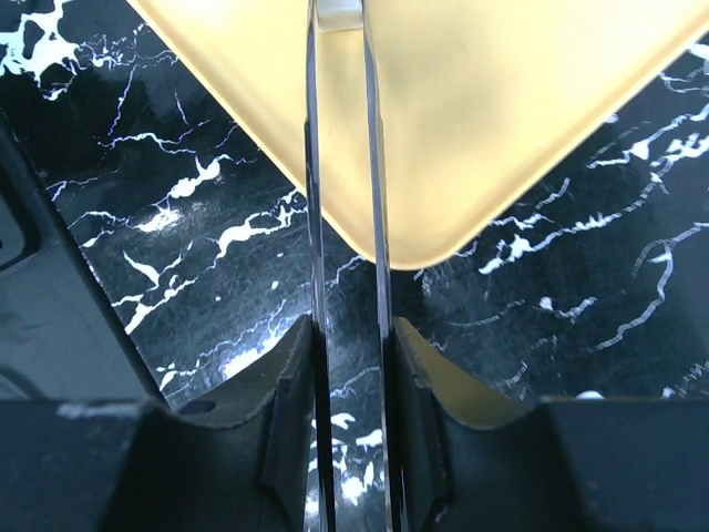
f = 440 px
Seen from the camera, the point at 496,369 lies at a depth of 215 mm.
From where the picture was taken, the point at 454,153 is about 200 mm away.
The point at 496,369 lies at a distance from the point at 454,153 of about 107 mm.
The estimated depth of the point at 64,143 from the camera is 213 mm.
